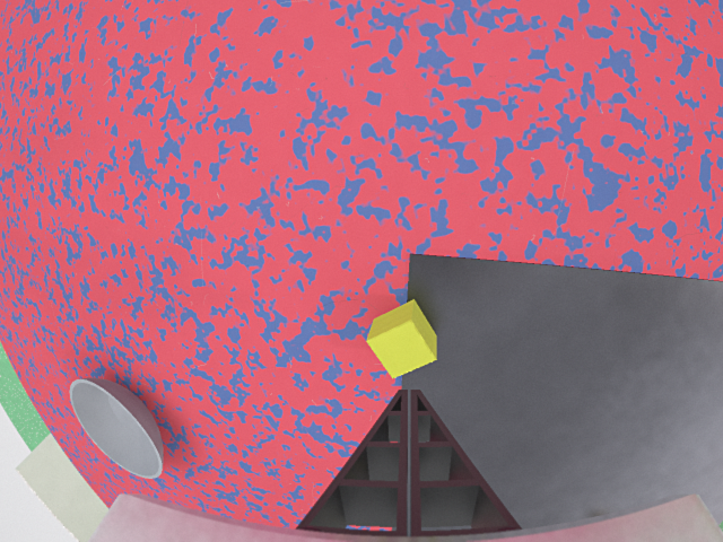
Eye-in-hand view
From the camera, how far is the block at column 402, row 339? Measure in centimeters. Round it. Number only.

15

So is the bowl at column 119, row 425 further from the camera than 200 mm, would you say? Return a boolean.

True

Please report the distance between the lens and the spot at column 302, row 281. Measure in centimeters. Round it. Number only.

18

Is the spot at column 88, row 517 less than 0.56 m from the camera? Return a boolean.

False

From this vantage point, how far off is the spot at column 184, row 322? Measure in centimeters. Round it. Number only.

21

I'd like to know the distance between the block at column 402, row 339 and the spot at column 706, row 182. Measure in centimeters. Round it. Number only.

17

